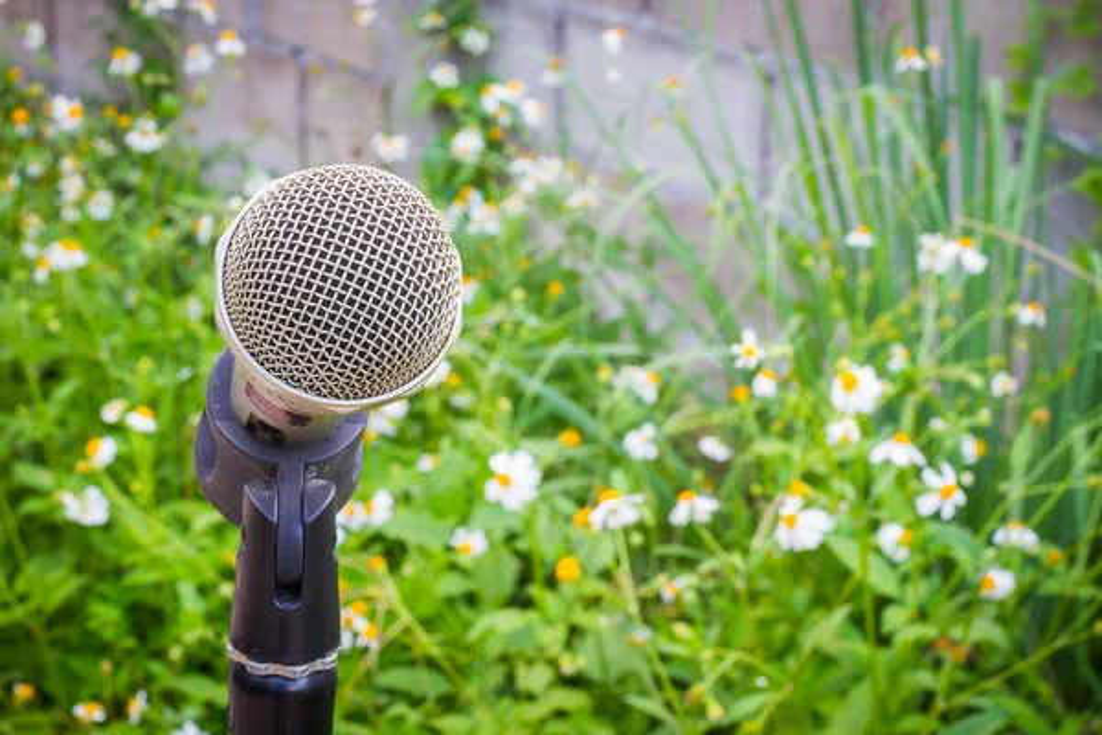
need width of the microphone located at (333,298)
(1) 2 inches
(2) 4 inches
(1)
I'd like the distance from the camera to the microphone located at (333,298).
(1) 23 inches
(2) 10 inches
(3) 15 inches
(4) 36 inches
(3)
